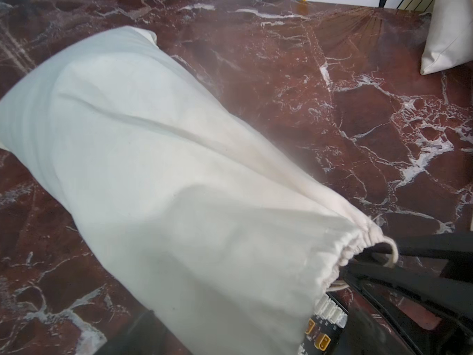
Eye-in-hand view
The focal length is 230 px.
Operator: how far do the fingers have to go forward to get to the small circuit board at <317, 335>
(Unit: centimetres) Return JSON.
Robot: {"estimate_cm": 5.6}
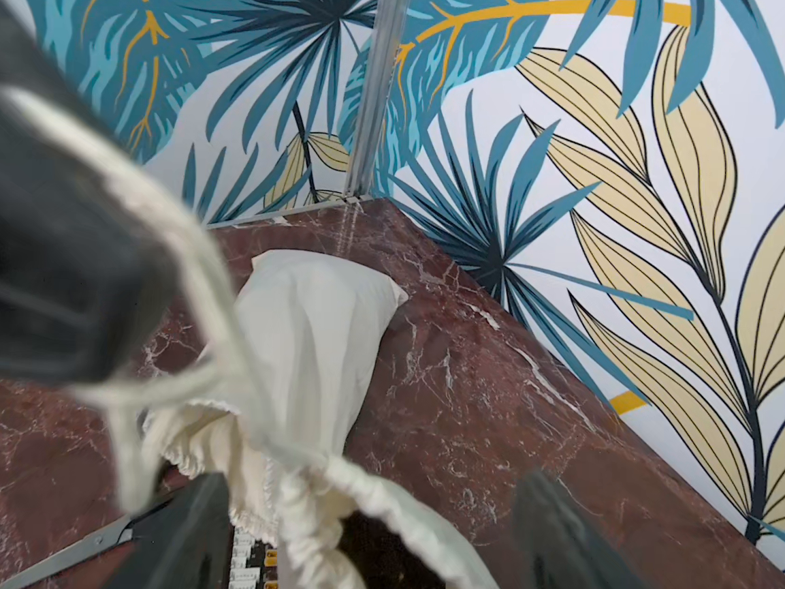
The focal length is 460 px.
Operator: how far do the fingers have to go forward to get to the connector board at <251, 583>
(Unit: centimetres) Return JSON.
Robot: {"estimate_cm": 11.9}
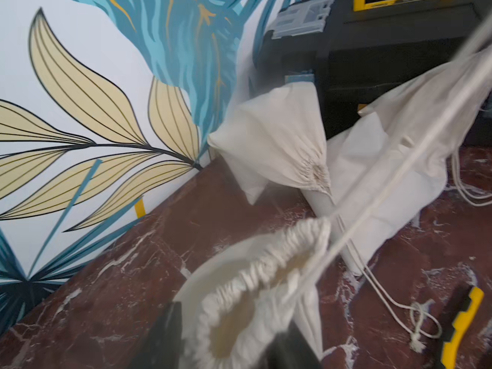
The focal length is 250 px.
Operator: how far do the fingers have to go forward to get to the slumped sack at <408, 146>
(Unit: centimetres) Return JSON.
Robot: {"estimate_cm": 24.1}
